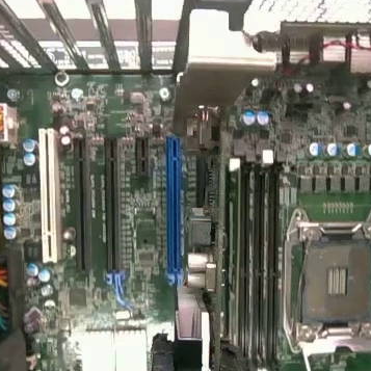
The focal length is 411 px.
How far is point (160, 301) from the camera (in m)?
0.285
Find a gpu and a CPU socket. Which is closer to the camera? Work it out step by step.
Gpu: pixel (193, 320), depth: about 13.7 cm
CPU socket: pixel (340, 280), depth: about 29.0 cm
Depths: 13.7 < 29.0
Answer: gpu
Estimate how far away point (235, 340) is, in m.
0.288
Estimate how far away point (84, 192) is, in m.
0.268
